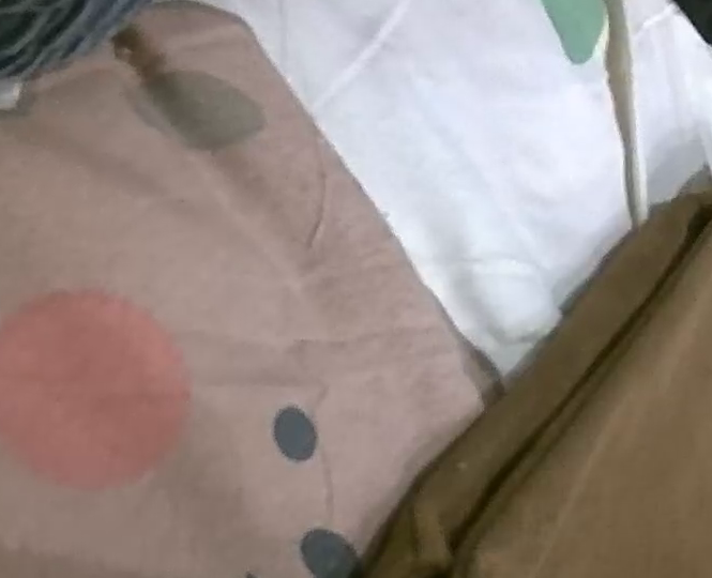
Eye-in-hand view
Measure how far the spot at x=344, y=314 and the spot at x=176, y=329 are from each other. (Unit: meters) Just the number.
0.041
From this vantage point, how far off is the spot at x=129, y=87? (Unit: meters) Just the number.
0.153
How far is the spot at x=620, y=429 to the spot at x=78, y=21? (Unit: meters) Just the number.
0.153
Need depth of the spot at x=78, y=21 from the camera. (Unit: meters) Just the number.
0.126
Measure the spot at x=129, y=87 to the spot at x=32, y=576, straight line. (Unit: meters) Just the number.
0.096
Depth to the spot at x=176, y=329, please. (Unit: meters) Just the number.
0.140
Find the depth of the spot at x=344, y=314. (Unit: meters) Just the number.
0.167
